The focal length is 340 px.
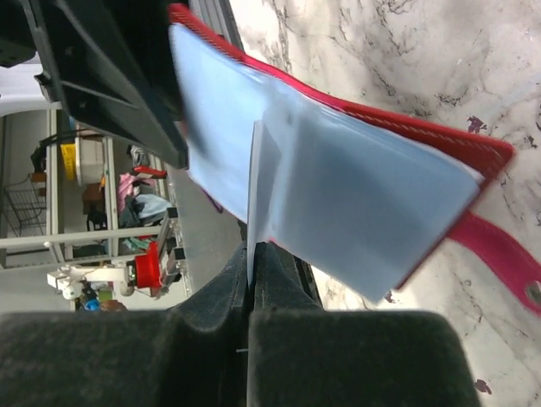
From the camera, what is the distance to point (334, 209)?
5.27 inches

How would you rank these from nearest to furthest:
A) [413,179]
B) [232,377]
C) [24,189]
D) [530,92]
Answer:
[232,377]
[413,179]
[530,92]
[24,189]

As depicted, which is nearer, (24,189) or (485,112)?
(485,112)

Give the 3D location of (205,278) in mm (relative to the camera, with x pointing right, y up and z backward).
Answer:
(-137, -158, -714)

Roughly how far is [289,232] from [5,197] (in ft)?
8.241

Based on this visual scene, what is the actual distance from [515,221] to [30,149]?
8.887 ft

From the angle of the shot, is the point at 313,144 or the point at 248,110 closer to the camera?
the point at 313,144

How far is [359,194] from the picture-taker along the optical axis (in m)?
0.123

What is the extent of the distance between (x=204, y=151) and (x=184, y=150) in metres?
0.012

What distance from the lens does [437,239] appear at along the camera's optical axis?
0.114m

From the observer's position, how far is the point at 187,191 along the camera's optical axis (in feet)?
2.652

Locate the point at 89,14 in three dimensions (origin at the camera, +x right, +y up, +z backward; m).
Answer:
(-0.084, 0.088, -0.156)

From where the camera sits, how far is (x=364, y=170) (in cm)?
11.7

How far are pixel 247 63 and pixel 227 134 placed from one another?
3.8 centimetres

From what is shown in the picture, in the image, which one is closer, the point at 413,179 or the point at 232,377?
the point at 232,377

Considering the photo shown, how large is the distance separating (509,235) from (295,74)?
25.5cm

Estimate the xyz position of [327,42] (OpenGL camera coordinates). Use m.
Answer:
(0.051, 0.145, -0.306)

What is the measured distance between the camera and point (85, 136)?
2.259 meters

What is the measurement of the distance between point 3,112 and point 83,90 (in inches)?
13.87

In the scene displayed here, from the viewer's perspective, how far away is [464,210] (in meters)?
0.104

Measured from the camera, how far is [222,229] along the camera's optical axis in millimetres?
595

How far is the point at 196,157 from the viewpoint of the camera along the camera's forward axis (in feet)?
0.637

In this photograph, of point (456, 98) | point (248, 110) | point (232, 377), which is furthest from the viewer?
point (456, 98)
